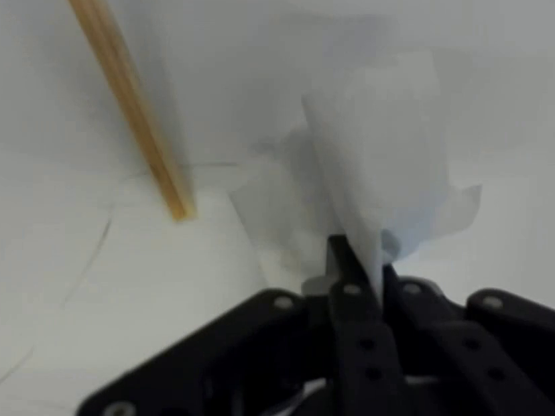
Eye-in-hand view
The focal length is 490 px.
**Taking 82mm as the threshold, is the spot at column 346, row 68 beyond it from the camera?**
Yes.

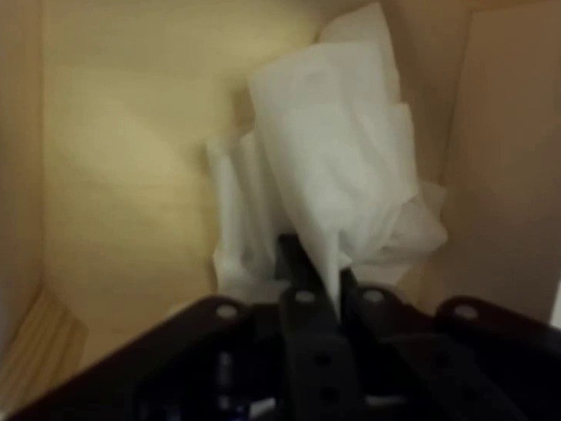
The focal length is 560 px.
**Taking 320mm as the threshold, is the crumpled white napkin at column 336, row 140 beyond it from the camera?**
No.

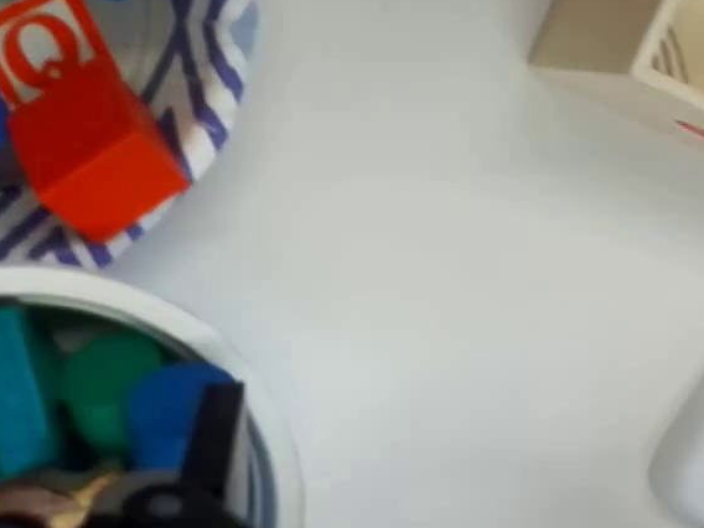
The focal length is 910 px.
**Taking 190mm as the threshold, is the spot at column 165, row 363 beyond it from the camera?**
Yes.

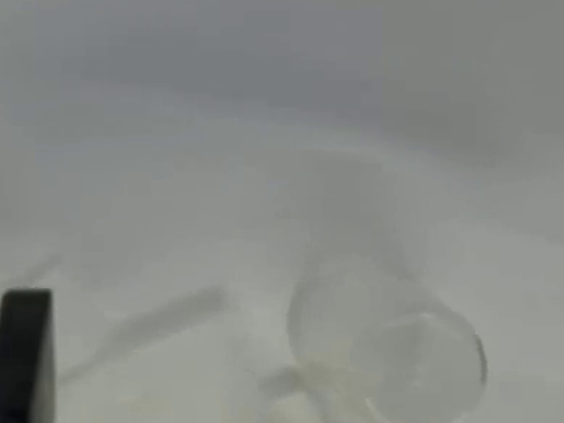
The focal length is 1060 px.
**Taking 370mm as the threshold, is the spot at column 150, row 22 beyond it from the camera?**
No.

